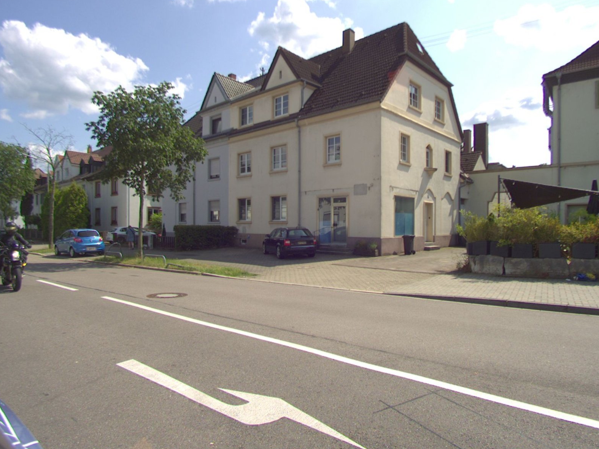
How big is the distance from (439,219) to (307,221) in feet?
27.2

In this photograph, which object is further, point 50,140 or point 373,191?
point 50,140

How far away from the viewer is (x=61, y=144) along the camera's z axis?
24.1 m

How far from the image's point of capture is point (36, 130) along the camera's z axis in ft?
75.9

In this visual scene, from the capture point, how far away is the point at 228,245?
84.5 feet

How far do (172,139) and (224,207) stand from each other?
9.88m

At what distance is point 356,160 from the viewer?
18.9 meters

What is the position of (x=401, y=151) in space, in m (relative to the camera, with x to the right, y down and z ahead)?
(5.30, -3.67, 19.67)

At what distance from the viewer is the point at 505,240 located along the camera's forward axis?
36.2ft

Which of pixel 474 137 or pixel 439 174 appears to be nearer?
pixel 439 174

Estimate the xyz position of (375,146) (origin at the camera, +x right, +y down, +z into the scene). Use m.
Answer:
(3.65, -3.64, 18.19)

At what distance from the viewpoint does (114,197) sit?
39.3m

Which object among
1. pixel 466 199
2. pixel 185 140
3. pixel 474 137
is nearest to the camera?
pixel 185 140

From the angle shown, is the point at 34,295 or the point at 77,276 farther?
the point at 77,276

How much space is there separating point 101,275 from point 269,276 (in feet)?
18.6

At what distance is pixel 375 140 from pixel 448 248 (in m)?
9.52

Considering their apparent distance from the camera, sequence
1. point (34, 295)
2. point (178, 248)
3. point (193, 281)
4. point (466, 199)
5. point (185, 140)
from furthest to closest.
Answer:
point (466, 199) → point (178, 248) → point (185, 140) → point (193, 281) → point (34, 295)

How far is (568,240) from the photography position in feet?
34.5

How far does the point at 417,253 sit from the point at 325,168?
6.46 m

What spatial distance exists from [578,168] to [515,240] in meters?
16.1

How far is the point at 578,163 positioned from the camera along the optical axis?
897 inches

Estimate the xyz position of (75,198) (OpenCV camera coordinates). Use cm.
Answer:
(-2102, -239, 3561)

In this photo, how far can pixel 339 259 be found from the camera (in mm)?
17017
